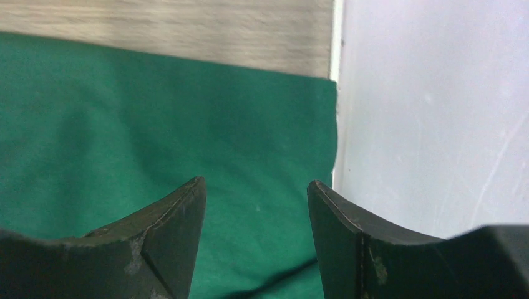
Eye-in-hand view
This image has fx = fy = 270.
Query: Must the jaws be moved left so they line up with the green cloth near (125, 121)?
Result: yes
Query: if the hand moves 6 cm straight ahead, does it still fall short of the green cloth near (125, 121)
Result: no
